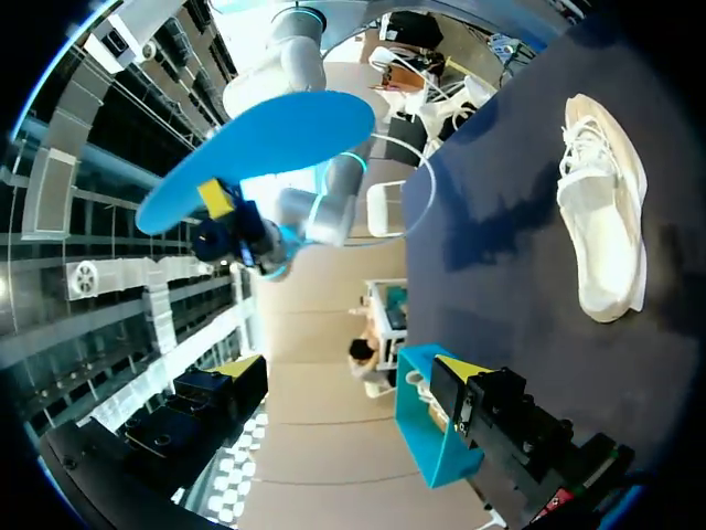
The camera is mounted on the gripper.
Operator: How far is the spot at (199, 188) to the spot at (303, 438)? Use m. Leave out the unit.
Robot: 2.46
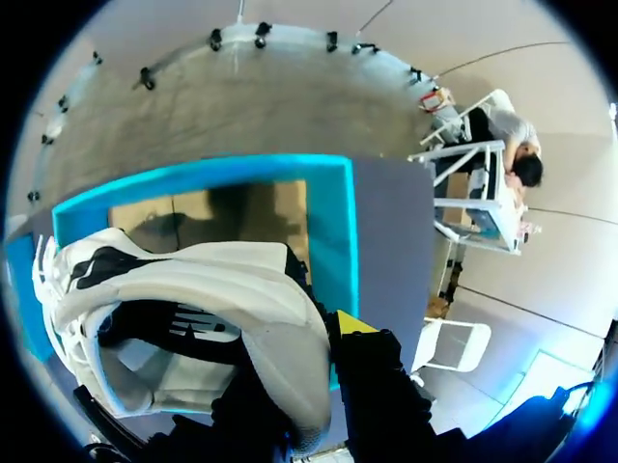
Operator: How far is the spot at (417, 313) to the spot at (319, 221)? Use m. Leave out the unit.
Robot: 0.39
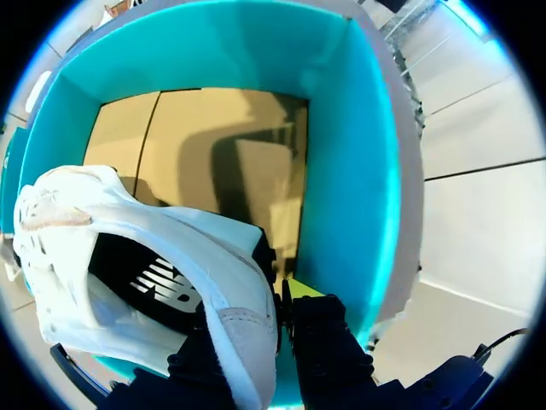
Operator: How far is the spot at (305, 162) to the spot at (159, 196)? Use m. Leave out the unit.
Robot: 0.18
